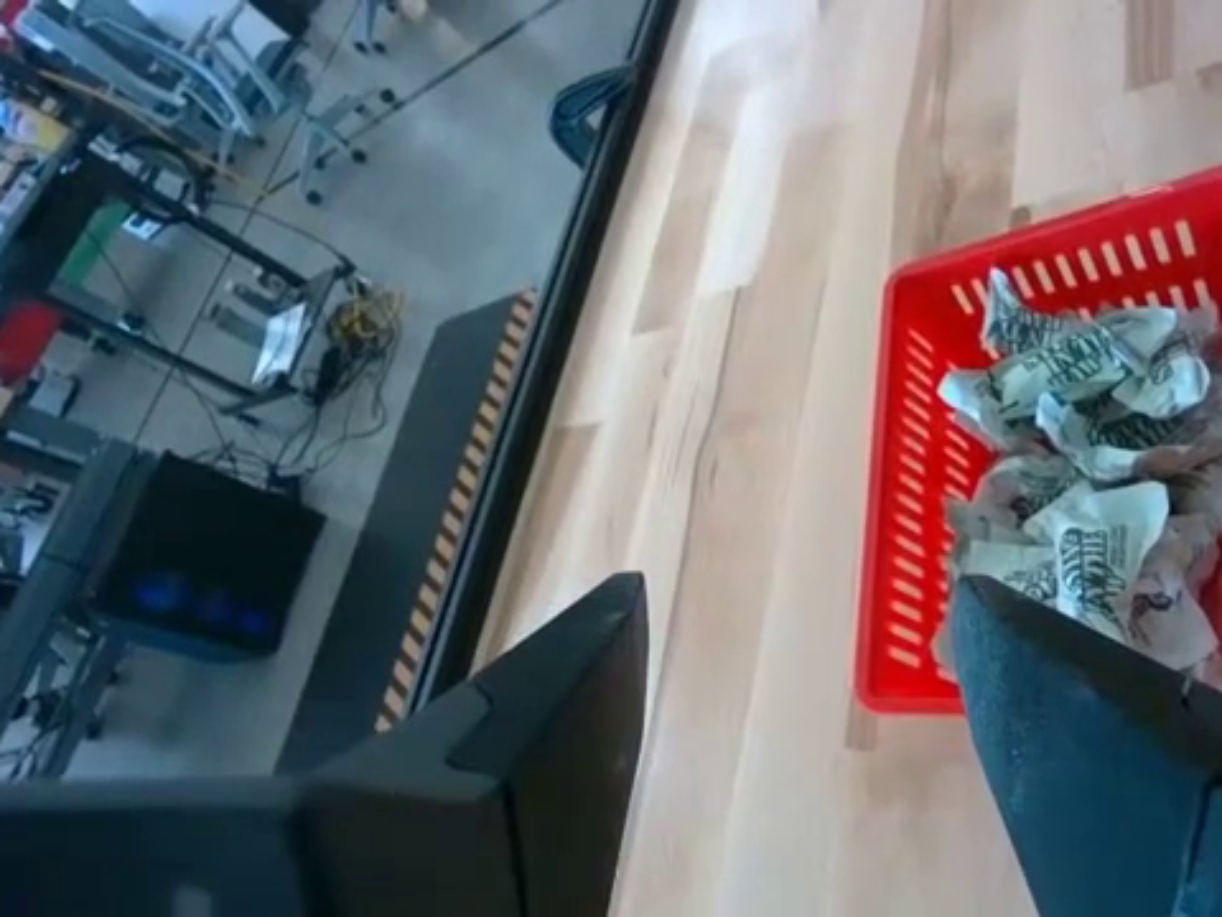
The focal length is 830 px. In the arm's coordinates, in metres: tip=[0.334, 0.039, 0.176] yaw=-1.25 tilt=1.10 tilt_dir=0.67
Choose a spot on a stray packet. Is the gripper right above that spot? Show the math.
Stray packet: at (1103, 526)
Going straight down, the gripper lands at: (1117, 851)
Gap right in the image ≈ 0.027 m
Gap up in the image ≈ 0.069 m
Image right, in the arm's axes = (cos(yaw), sin(yaw)) = (cos(-1.25), sin(-1.25)) = (0.315, -0.949)
Image up, in the arm's axes = (-sin(yaw), cos(yaw)) = (0.949, 0.315)
Move = gap right · image right + gap up · image up = 0.027 · (0.315, -0.949) + 0.069 · (0.949, 0.315) = (0.074, -0.004) m
New position = tip + move = (0.334, 0.039) + (0.074, -0.004) = (0.408, 0.035) m
Distance to move = √(0.074² + (-0.004)²) = 0.074 m
Lined up (within 0.02 m)? 0.074 ≥ 0.02, so no
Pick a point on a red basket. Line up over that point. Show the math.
Red basket: at (1169, 245)
Going straight down, the gripper lands at: (1117, 851)
Gap right in the image ≈ 0.070 m
Gap up in the image ≈ 0.153 m
Image right, in the arm's axes = (cos(yaw), sin(yaw)) = (cos(-1.25), sin(-1.25)) = (0.315, -0.949)
Image up, in the arm's axes = (-sin(yaw), cos(yaw)) = (0.949, 0.315)
Move = gap right · image right + gap up · image up = 0.070 · (0.315, -0.949) + 0.153 · (0.949, 0.315) = (0.167, -0.018) m
New position = tip + move = (0.334, 0.039) + (0.167, -0.018) = (0.501, 0.021) m
Distance to move = √(0.167² + (-0.018)²) = 0.168 m
Lined up to begin with (within 0.02 m)? 0.168 ≥ 0.02, so no
